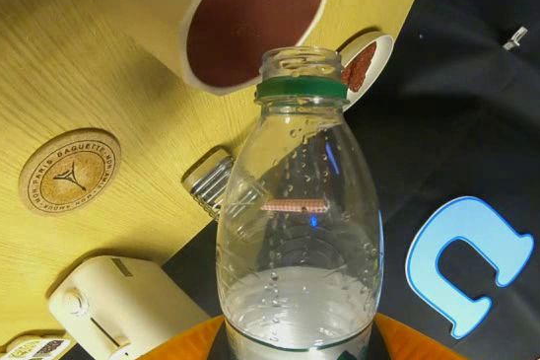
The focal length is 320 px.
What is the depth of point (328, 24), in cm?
40.2
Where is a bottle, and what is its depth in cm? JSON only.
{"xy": [299, 250], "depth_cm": 9.6}
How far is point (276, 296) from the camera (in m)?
0.10
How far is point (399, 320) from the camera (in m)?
0.61
